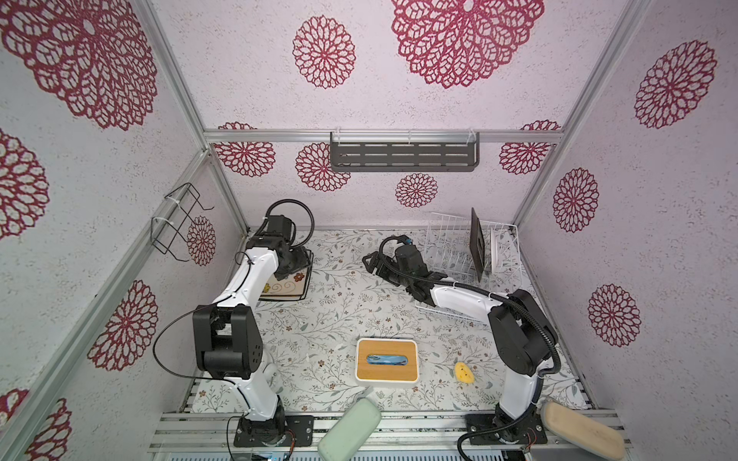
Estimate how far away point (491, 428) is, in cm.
75.9
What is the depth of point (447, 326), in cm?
95.3
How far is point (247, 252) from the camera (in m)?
0.613
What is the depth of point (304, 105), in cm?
88.0
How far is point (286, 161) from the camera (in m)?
1.030
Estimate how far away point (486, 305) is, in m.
0.544
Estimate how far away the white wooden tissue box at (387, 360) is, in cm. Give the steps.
Opposite edges: (387, 338), (387, 383)
Actual size ≈ 12.6 cm
Size in the image = 383 − 338 = 45 px
Focal length ≈ 290 px
Distance from the camera = focal length × actual size ÷ size in the image = 290 × 12.6 ÷ 45 = 81.2 cm
